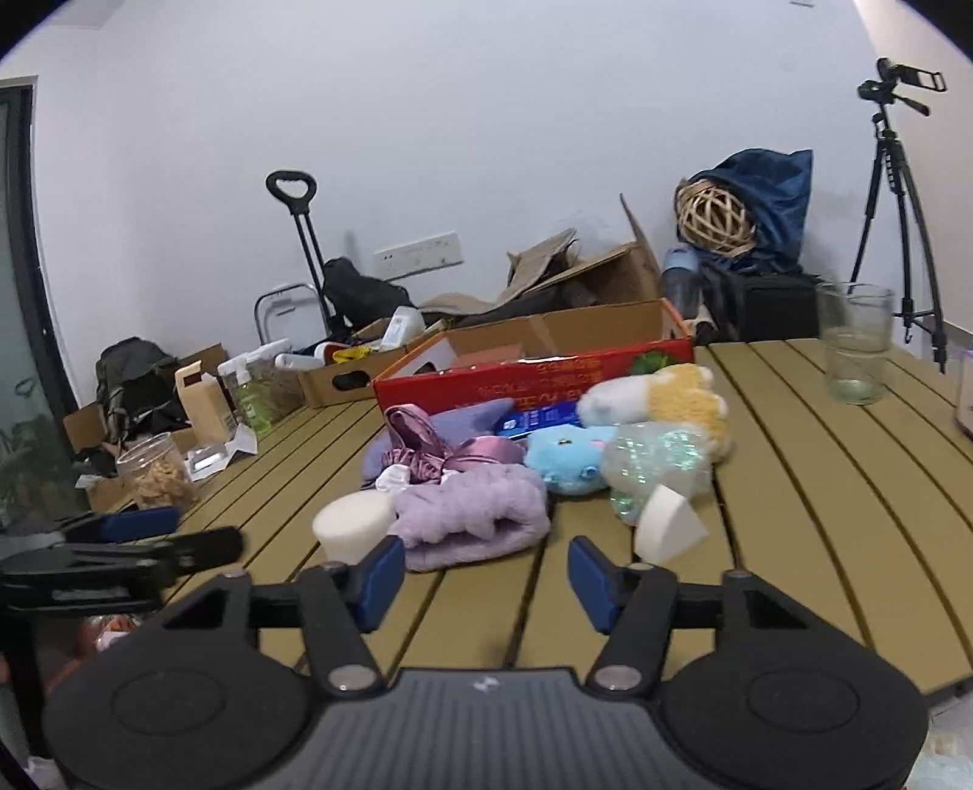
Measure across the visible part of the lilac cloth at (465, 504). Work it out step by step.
Actual size ≈ 5.5 cm
Endpoints: (457, 474), (480, 560)
Size in pixels = sqrt((480 - 457)^2 + (560 - 474)^2) = 89 px
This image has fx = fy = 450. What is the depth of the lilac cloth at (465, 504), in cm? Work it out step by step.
Depth = focal length * actual size / size in pixels = 450 * 5.5 / 89 = 27.8 cm
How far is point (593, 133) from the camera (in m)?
0.93
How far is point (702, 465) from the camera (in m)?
0.25
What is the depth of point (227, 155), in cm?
112.3
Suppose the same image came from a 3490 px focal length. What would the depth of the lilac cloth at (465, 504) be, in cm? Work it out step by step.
Depth = focal length * actual size / size in pixels = 3490 * 5.5 / 89 = 215.7 cm
